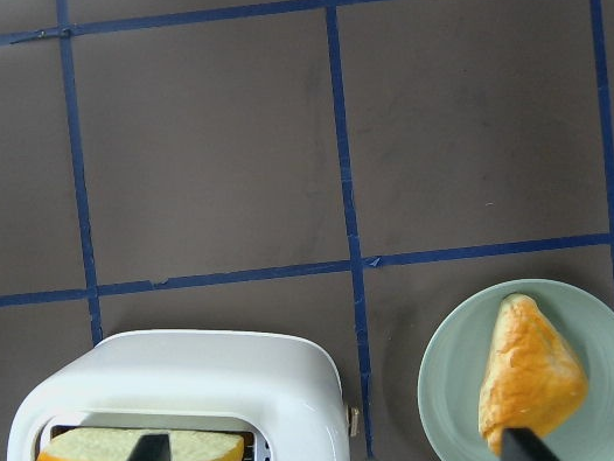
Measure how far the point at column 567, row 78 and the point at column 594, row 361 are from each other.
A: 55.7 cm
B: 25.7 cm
B
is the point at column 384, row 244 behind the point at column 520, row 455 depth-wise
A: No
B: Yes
B
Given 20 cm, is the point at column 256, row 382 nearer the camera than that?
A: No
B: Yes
A
